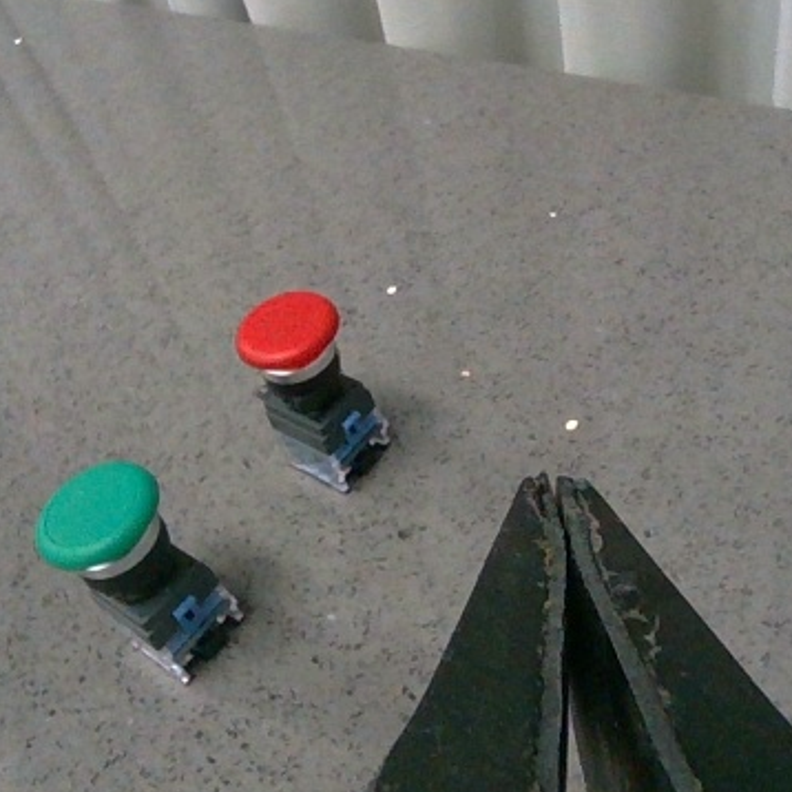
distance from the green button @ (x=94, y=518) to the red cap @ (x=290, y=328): 91 millimeters
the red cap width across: 36 millimeters
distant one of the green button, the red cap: the red cap
